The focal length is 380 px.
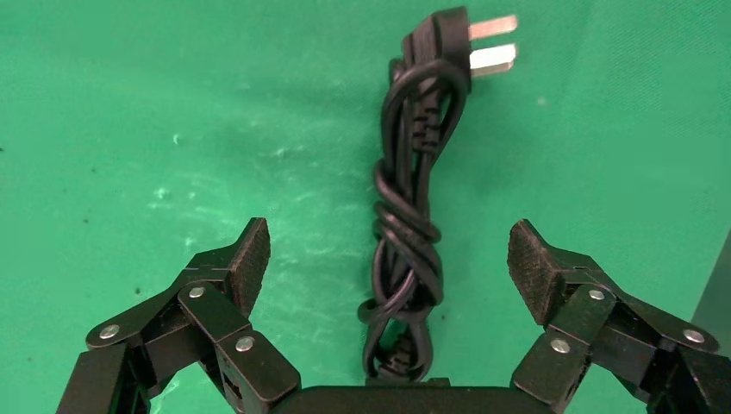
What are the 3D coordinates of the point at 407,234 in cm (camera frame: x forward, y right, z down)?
(18.0, 2.0, 1.1)

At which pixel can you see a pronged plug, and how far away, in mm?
[462,39], 154 mm

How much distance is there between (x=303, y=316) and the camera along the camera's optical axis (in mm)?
221

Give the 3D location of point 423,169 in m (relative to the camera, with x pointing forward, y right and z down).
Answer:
(0.176, 0.027, -0.020)

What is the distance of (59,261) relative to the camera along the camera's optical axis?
21.1 centimetres

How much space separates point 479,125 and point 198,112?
0.480 ft

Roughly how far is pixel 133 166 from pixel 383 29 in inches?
5.86

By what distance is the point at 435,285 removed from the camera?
0.187 metres

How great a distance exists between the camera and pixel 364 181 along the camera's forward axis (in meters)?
0.202

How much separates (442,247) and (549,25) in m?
0.126

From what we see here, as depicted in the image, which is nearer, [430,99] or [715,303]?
[430,99]

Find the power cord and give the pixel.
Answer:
[405, 228]

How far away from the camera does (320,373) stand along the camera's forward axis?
0.230 meters

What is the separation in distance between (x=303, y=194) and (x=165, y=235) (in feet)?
0.265

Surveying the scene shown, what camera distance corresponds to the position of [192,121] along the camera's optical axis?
19.4 centimetres

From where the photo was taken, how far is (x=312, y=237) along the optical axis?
0.209m

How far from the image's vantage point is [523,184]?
0.669 feet
